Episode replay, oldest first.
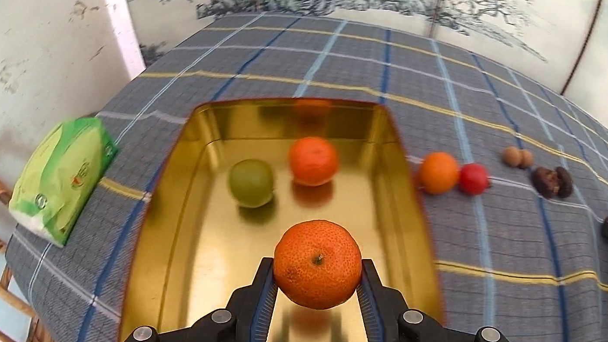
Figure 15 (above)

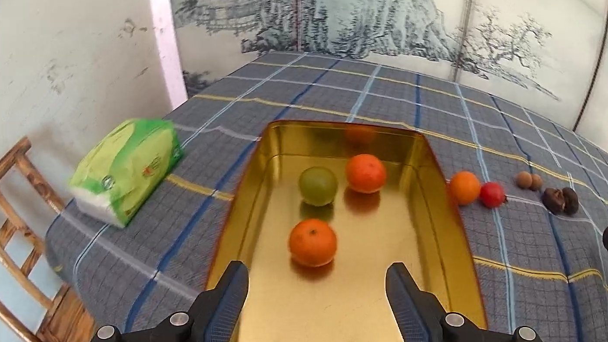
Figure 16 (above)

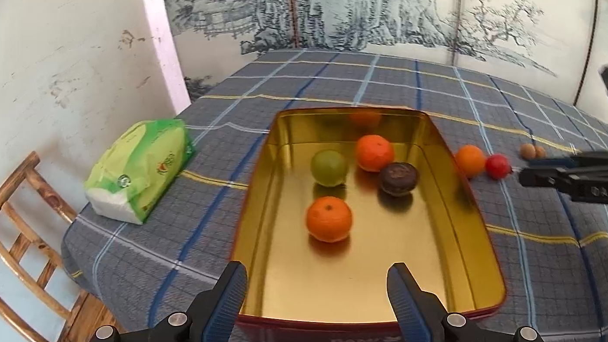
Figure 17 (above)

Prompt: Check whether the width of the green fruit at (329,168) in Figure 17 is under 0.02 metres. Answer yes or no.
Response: no

